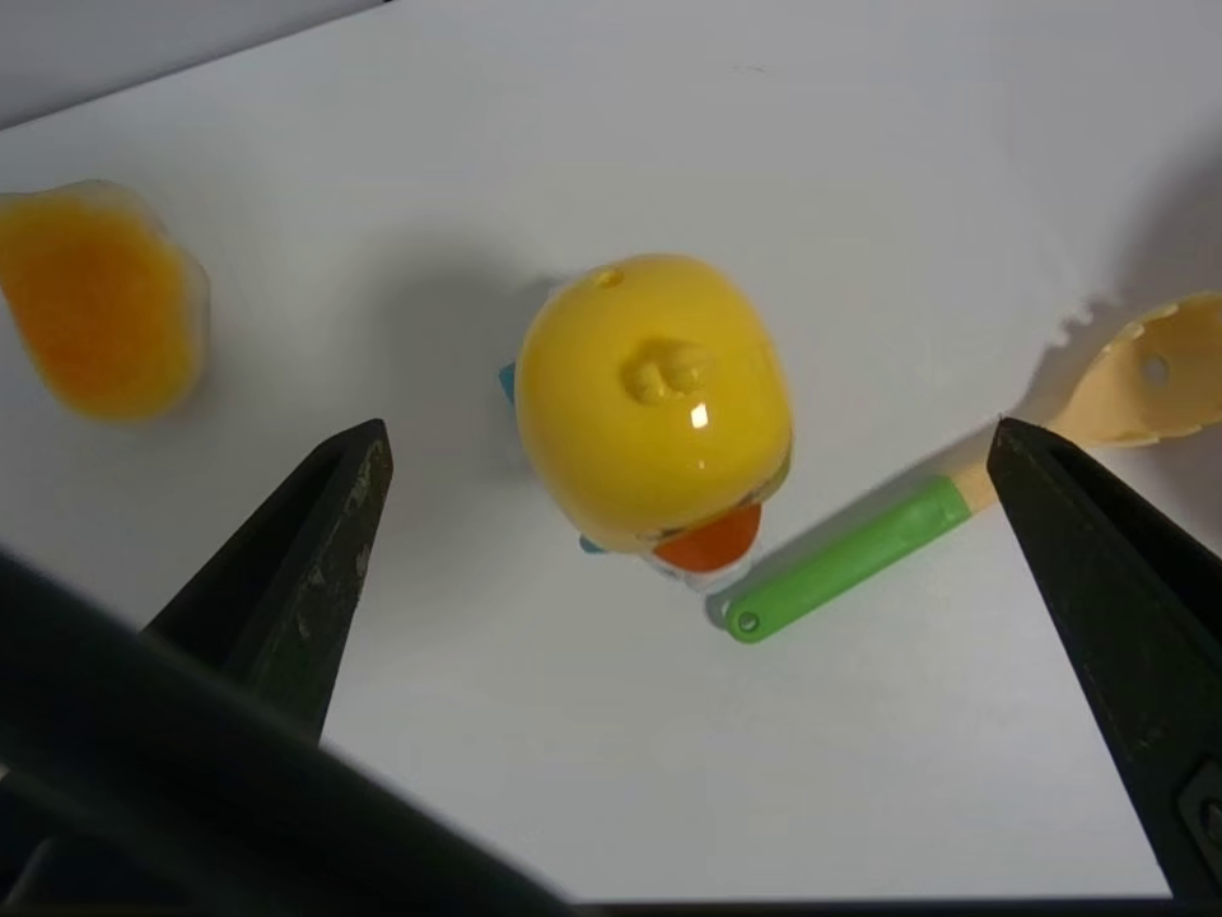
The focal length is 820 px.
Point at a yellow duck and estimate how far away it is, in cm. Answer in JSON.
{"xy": [651, 399], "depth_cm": 12.7}
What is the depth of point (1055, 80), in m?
0.256
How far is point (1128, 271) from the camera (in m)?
0.255
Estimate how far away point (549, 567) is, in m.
0.250
